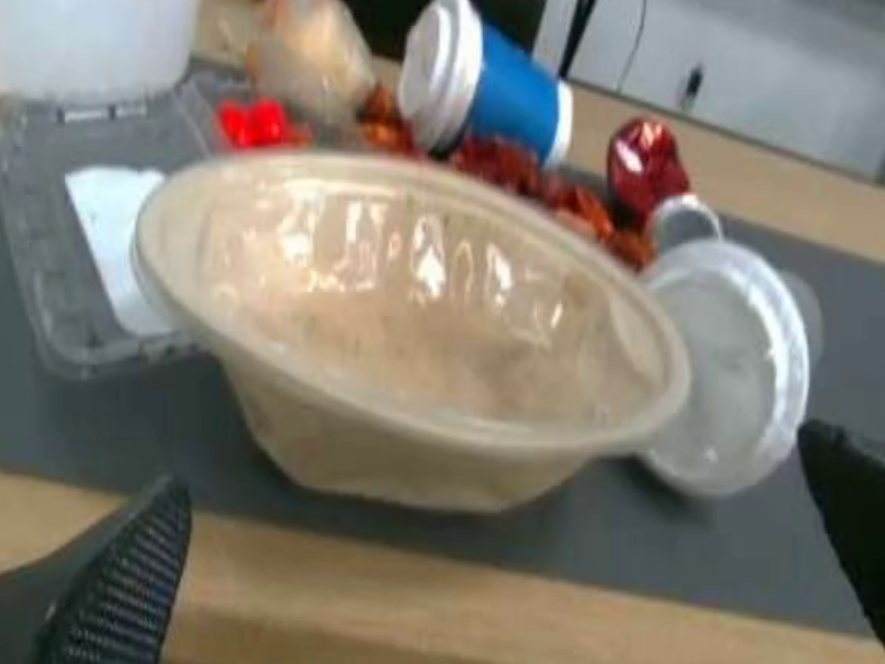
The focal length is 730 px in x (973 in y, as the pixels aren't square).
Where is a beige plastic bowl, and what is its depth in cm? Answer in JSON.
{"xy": [425, 345], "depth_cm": 31.1}
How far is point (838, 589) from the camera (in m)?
0.30
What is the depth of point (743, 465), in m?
0.30
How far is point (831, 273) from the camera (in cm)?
58.4
